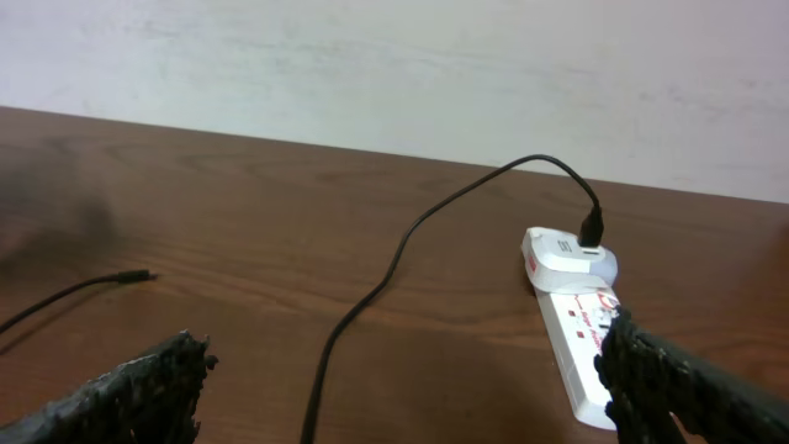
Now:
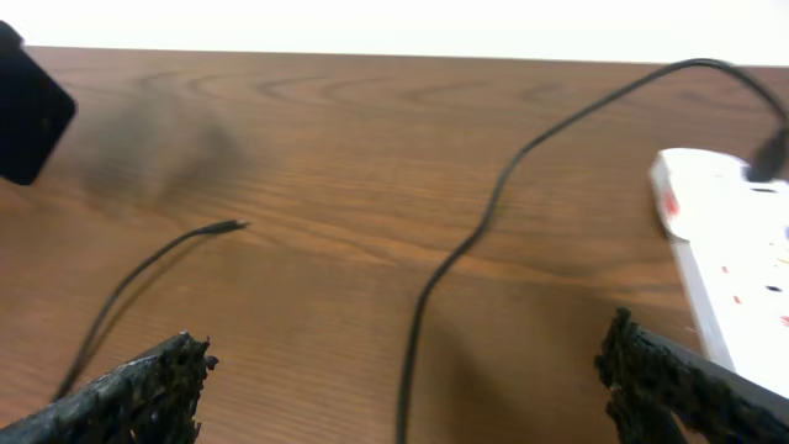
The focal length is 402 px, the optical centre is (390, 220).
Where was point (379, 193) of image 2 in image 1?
[294, 253]
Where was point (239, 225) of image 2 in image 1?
[150, 275]
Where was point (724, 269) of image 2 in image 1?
[572, 313]
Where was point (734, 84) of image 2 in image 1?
[577, 189]
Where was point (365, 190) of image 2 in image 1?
[281, 251]
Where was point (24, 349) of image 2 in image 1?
out of view
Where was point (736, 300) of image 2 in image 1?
[580, 335]
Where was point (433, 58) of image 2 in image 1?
[349, 151]
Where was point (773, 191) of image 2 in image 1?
[597, 254]
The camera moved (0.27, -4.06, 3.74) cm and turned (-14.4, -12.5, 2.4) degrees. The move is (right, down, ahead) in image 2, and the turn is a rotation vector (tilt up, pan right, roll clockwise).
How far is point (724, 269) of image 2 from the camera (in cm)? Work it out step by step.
In image 1: (572, 313)
Lens distortion: small
Corrected for the turn = (572, 313) rotated by (14.4, 12.5, -2.4) degrees = (687, 205)
Parallax in y = 205 - 269 = -64 px
Pixels from centre = 205 - 220 = -15 px
Depth = (focal length * move down - pixels from centre * move ahead) / parallax = (402 * (-4.06) - (-15) * 3.74) / (-64) = (-1632.12 - (-56.1)) / (-64) = -1576.02 / (-64) = 24.6 cm
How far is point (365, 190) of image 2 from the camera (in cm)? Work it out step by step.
In image 1: (281, 251)
Lens distortion: small
Corrected for the turn = (281, 251) rotated by (14.4, 12.5, -2.4) degrees = (370, 152)
Parallax in y = 152 - 190 = -38 px
Pixels from centre = 152 - 220 = -68 px
Depth = (focal length * move down - pixels from centre * move ahead) / parallax = (402 * (-4.06) - (-68) * 3.74) / (-38) = (-1632.12 - (-254.32)) / (-38) = -1377.8 / (-38) = 36.3 cm
